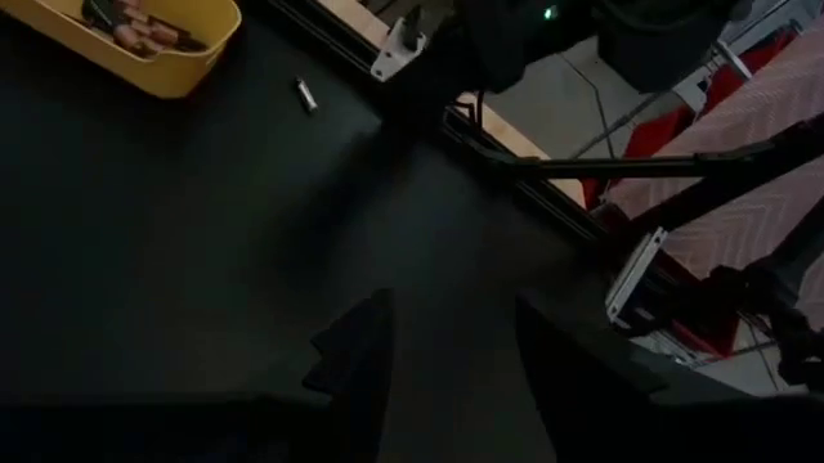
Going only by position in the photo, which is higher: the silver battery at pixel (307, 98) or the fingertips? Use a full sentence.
In the photo, the silver battery at pixel (307, 98) appears higher than the fingertips.
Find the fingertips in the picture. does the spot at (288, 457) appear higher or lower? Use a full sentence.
The spot at (288, 457) is lower in the picture.
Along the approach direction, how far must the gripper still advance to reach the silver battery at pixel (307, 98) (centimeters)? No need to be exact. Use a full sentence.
Ignoring sideways offset, the silver battery at pixel (307, 98) is ahead of the fingertips along the approach axis by 36 centimeters.
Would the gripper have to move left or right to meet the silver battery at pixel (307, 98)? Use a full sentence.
From the hand's current position, the silver battery at pixel (307, 98) is to the left.
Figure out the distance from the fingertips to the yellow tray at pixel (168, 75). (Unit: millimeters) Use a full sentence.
Distance from the claw tips to the yellow tray at pixel (168, 75) is estimated at 314 millimeters.
